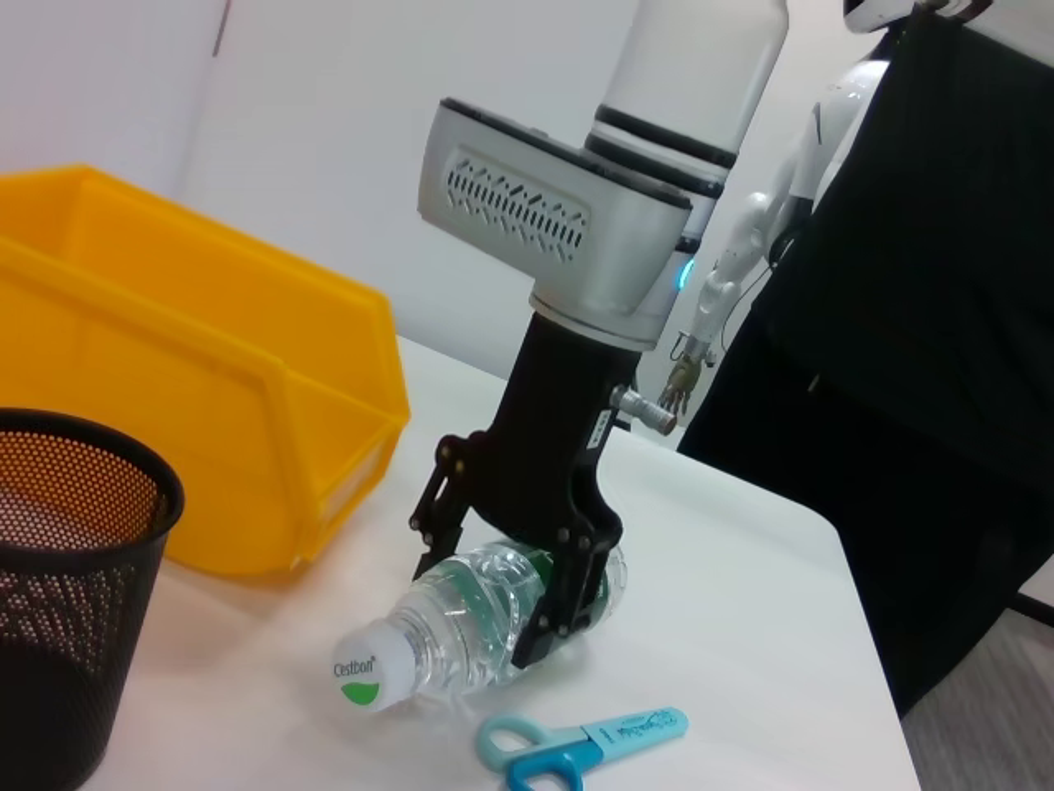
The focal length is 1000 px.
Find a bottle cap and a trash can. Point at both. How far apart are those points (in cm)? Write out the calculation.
Bottle cap: at (374, 663), depth ≈ 39.1 cm
Trash can: at (89, 498), depth ≈ 35.1 cm
Gap in the image plane ≈ 11.5 cm
Depth gap = 39.1 - 35.1 = 4.0 cm
Total distance = sqrt(gap in the image plane^2 + depth gap^2) = sqrt(11.5^2 + 4.0^2) = 12.2 cm
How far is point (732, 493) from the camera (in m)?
0.808
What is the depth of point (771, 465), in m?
1.059
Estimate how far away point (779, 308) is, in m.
1.008
